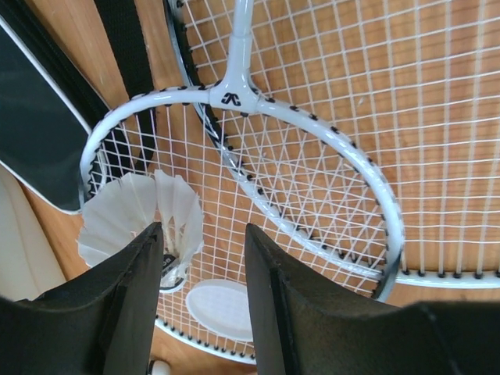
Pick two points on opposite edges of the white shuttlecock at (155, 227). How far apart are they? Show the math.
True size ≈ 6.6 cm
Endpoints: (85, 203), (202, 244)
Apparent size = sqrt((202 - 85)^2 + (244 - 203)^2) = 124 px
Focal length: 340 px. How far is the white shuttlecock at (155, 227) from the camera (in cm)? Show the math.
Depth = focal length * true size / apparent size = 340 * 6.6 / 124 = 18.1 cm
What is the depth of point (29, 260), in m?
0.30
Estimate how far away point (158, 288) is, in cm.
12.5
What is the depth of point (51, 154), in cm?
22.7
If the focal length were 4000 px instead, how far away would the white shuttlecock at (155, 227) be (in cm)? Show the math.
Depth = focal length * true size / apparent size = 4000 * 6.6 / 124 = 212.9 cm
